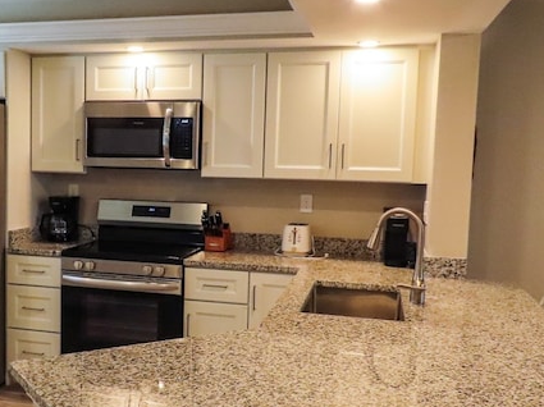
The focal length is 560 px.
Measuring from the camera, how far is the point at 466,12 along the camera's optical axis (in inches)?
96.3

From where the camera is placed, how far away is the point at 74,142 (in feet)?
11.9

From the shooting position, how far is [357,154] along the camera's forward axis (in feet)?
10.8

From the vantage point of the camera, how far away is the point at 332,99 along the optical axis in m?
3.30

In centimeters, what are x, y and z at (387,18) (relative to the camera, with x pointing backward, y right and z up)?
(-258, 52, 84)

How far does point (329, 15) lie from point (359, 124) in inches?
33.7

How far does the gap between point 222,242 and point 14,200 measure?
135 cm

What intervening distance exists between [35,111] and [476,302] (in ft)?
9.57

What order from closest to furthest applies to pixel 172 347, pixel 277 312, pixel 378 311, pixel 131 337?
1. pixel 172 347
2. pixel 277 312
3. pixel 378 311
4. pixel 131 337

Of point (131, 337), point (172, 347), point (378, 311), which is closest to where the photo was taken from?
point (172, 347)

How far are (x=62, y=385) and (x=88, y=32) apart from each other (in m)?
2.50

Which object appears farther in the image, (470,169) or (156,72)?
(156,72)

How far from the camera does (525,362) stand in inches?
62.1

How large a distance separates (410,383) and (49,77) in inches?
124

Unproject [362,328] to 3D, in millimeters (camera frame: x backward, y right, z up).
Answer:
(-1882, 305, -420)

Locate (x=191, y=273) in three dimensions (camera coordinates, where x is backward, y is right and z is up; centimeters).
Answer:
(-320, -47, -40)

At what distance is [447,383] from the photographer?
4.54 feet

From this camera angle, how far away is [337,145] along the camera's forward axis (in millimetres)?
3310

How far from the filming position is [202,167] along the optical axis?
349cm

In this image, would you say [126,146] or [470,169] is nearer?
[470,169]

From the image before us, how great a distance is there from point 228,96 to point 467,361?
2299mm

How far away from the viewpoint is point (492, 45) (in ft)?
11.2
